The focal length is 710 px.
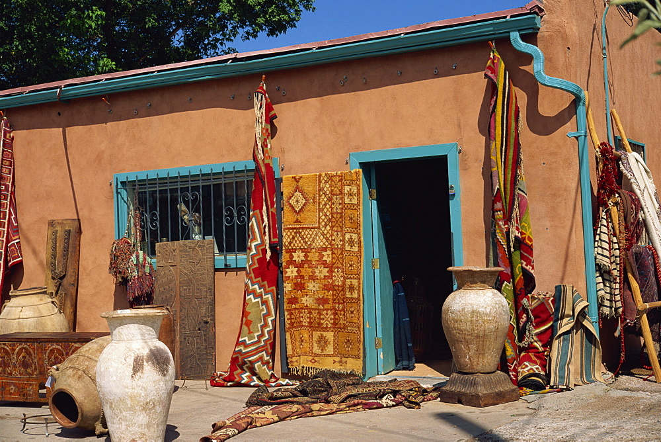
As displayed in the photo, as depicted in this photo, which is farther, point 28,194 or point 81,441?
point 28,194

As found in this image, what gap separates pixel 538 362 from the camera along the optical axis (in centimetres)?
625

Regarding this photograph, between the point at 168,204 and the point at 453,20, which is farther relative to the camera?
the point at 168,204

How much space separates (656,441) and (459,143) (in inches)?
126

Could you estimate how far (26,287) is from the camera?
9.28 metres

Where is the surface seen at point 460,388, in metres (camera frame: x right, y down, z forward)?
(1.09, 1.41, 5.97)

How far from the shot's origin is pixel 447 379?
686 centimetres

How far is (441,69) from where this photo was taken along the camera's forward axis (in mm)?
6848

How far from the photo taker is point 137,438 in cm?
480

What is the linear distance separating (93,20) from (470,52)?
1195 centimetres

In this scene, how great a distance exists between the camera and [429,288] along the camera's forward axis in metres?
9.33

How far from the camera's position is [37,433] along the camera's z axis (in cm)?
570

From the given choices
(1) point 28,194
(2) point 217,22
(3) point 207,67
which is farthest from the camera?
(2) point 217,22

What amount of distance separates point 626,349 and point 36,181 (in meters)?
7.45

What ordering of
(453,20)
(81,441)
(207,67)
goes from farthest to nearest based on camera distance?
(207,67), (453,20), (81,441)

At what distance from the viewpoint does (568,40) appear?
646 centimetres

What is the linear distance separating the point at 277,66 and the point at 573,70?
3.02 metres

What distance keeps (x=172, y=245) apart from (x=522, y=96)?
417cm

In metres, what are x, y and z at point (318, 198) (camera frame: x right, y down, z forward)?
(-0.12, -0.23, 7.24)

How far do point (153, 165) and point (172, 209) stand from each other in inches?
23.5

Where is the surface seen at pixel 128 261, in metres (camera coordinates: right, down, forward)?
(-2.37, 0.48, 8.33)

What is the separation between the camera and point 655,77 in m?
9.38

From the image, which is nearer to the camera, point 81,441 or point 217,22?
point 81,441
